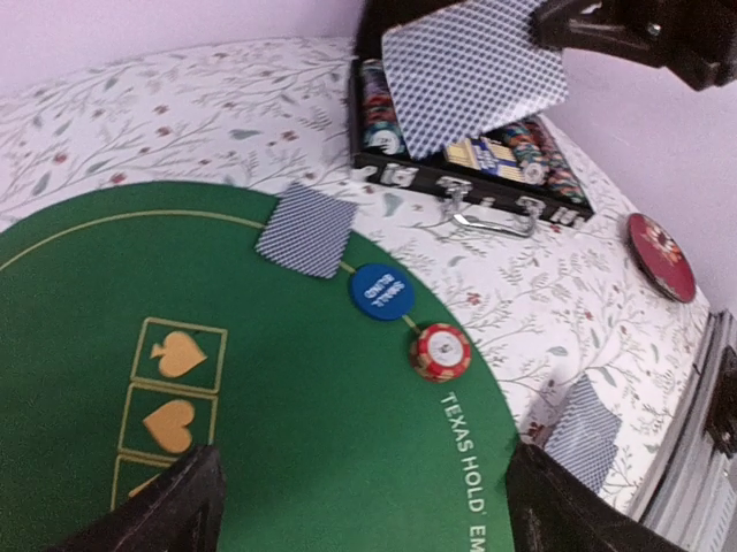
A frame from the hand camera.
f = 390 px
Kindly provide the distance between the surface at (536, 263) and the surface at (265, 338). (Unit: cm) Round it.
Roughly 27cm in a straight line.
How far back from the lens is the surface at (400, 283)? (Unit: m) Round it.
0.30m or so.
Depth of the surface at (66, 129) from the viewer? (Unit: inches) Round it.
The surface at (66, 129) sits about 12in away.
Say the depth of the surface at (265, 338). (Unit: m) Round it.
0.25m, roughly.
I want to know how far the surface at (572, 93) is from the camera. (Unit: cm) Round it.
The surface at (572, 93) sits about 62cm away.
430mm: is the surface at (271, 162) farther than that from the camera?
No.
